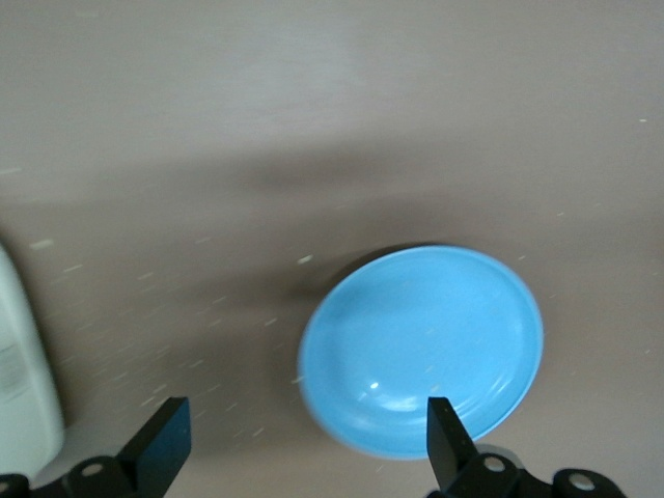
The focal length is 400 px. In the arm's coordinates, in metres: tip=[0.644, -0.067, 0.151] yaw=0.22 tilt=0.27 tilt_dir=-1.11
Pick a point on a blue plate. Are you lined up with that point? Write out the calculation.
Blue plate: at (432, 321)
Spot straight below the gripper: (308, 261)
Error right in the picture ≈ 0.101 m
Error up in the picture ≈ -0.055 m
Picture right, in the arm's axes = (cos(yaw), sin(yaw)) = (cos(0.22), sin(0.22)) = (0.976, 0.218)
Picture up, in the arm's axes = (-sin(yaw), cos(yaw)) = (-0.218, 0.976)
Move = error right × picture right + error up × picture up = 0.101 × (0.976, 0.218) + (-0.055) × (-0.218, 0.976) = (0.111, -0.032) m
Goal = tip + move = (0.644, -0.067) + (0.111, -0.032) = (0.755, -0.099) m
Distance to move = √(0.111² + (-0.032)²) = 0.116 m
Lined up (within 0.02 m)? 0.116 ≥ 0.02, so no
